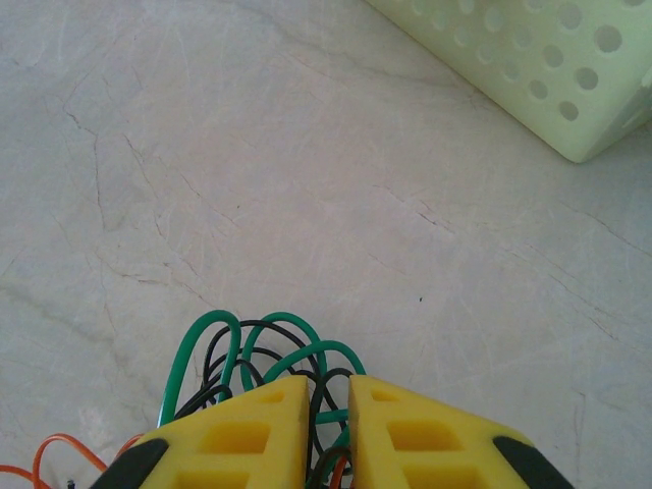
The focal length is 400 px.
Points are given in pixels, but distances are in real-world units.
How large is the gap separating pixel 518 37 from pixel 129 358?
0.191 metres

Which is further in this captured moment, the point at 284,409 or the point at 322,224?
the point at 322,224

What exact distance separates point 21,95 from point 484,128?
0.829 ft

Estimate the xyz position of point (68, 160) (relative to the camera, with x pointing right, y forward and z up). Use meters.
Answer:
(-0.128, 0.201, 0.043)

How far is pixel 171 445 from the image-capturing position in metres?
0.063

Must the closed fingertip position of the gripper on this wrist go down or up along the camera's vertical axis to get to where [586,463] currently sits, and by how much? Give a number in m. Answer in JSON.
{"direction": "down", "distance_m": 0.031}

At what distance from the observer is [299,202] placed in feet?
0.572

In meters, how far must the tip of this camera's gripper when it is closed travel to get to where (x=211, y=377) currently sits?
0.064

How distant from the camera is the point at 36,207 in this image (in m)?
0.190

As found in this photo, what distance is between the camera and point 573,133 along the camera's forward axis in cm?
15.5

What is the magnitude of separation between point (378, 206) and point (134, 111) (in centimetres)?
14.1

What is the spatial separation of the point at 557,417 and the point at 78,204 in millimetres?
213

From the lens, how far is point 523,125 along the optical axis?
0.584ft

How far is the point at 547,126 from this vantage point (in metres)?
0.164

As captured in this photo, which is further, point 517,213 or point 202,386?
point 517,213

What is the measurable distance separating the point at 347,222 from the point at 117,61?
0.575 feet

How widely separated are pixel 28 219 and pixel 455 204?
19.6cm

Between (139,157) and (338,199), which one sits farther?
(139,157)

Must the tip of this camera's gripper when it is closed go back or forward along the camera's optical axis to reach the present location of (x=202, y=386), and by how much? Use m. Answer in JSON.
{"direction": "forward", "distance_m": 0.039}

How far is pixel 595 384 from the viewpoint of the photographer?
13.0 cm

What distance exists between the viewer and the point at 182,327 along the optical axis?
155 mm

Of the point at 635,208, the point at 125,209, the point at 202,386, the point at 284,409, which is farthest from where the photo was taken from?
the point at 125,209

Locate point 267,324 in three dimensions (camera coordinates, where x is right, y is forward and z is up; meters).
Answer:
(-0.018, 0.137, -0.027)

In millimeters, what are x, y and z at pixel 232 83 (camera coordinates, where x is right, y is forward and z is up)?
(-47, 212, 87)

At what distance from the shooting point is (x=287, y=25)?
228 mm

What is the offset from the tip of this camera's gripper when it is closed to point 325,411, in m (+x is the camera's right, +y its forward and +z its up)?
(0.000, 0.041, -0.020)

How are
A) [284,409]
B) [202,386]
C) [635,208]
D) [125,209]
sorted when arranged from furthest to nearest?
1. [125,209]
2. [635,208]
3. [202,386]
4. [284,409]
